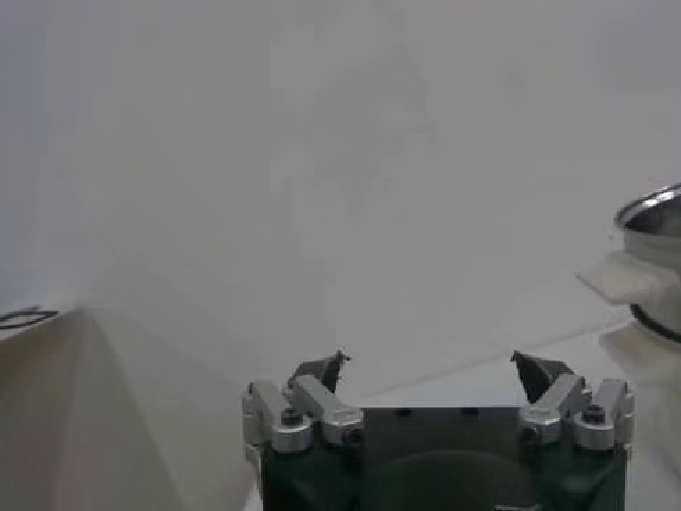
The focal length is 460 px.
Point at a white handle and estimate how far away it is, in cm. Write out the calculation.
Position in the image: (630, 281)
Endpoints: (577, 276), (680, 280)
Apparent size = √((680 - 577)² + (280 - 276)²) = 103 px
Actual size ≈ 6.9 cm
Distance = focal length · actual size / apparent size = 460 · 6.9 / 103 = 30.8 cm
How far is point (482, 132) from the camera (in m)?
0.623
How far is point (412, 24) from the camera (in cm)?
58.7
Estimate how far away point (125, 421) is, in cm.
67.7
